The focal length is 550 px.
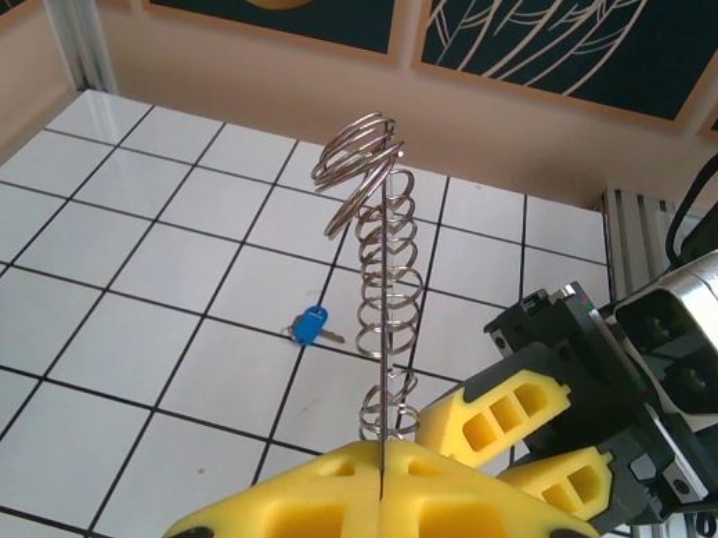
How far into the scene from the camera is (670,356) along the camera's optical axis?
17.1 centimetres

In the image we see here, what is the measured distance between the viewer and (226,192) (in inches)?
25.11

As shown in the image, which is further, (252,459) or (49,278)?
(49,278)

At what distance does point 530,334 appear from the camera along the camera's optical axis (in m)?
0.232

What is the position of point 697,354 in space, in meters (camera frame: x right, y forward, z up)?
(0.100, 0.158, -0.025)

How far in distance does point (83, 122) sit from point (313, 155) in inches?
11.47

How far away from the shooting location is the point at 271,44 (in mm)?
694

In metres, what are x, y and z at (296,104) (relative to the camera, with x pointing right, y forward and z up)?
(-0.084, 0.744, 0.223)

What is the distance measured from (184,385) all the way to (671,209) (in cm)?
63.1

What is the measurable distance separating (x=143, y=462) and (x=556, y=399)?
350mm

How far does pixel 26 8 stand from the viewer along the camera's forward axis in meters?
0.661

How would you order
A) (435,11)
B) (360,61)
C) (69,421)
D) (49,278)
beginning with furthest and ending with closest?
(360,61) → (435,11) → (49,278) → (69,421)

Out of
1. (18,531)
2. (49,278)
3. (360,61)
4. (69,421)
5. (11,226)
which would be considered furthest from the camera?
(360,61)

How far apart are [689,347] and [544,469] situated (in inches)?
2.67

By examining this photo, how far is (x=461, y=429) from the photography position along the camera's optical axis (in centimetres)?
19.1

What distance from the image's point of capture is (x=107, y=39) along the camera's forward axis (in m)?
0.746

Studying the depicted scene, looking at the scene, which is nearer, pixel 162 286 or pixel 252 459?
pixel 252 459

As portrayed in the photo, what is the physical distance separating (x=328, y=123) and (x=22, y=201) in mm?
380

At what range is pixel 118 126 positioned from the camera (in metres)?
0.697

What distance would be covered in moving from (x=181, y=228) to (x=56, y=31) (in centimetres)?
35.5

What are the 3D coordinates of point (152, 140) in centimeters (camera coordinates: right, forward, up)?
(-25.6, 68.5, 16.0)

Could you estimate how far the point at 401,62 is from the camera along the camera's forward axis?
669 mm

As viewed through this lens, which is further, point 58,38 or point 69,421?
point 58,38
